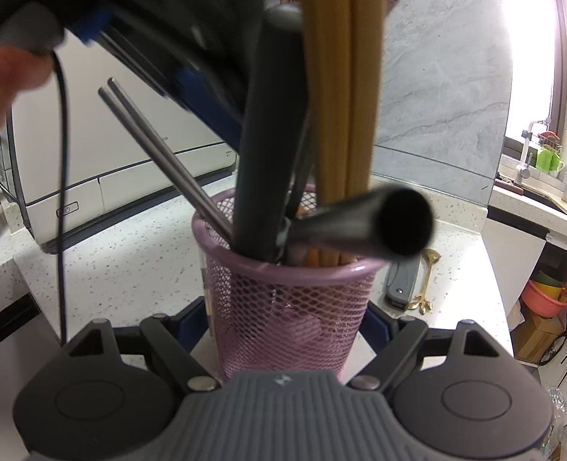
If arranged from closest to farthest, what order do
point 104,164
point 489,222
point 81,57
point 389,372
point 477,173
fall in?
point 389,372, point 81,57, point 104,164, point 477,173, point 489,222

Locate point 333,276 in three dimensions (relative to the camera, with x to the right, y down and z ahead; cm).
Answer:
(1.4, 1.3, 7.6)

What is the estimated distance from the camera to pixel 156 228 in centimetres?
35.0

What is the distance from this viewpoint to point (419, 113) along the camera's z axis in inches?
15.16

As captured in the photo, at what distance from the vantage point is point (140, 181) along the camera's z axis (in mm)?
354

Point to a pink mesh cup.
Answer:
(292, 303)

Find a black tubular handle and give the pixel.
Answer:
(362, 222)

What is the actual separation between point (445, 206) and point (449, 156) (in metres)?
0.085

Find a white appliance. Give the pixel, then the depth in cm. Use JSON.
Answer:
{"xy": [122, 155], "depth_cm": 31.2}

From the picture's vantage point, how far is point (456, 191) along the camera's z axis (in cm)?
40.2

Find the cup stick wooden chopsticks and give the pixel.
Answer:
(340,137)

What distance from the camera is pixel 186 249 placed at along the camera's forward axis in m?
0.315

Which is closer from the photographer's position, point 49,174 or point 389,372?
point 389,372

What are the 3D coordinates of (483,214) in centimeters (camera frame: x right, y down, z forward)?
(33.8, -2.7, 38.4)

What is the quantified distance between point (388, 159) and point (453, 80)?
18.2cm

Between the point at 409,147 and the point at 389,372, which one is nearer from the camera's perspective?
the point at 389,372

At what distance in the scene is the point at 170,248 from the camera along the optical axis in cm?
31.2

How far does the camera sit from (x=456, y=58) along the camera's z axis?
31.5cm

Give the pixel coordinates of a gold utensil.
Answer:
(425, 285)

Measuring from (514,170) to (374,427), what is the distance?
1366mm

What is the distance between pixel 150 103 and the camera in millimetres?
324

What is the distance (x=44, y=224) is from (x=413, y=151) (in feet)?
1.758

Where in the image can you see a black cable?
(63,174)
